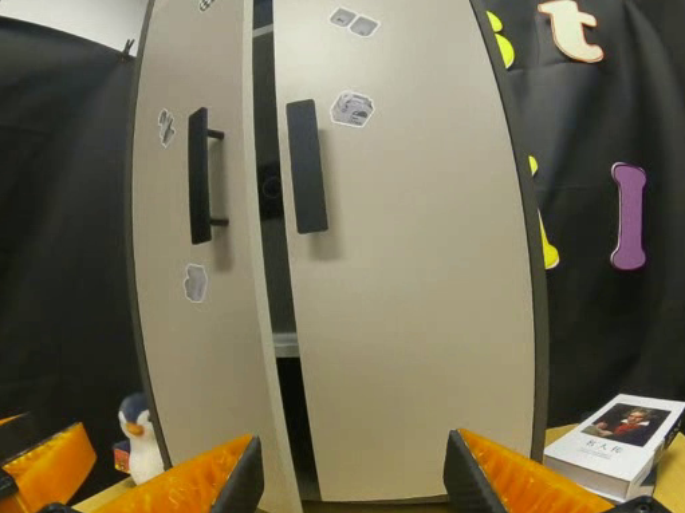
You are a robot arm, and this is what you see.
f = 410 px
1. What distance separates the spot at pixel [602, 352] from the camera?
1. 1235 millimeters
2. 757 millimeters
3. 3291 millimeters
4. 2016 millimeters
2
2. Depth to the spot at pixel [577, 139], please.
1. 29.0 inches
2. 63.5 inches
1
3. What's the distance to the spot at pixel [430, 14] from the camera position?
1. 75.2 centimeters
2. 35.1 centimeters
2
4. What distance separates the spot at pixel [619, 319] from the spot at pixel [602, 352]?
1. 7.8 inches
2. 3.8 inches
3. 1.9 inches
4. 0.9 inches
2
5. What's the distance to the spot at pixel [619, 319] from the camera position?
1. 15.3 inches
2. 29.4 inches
2
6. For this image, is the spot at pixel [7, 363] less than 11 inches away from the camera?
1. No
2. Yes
1
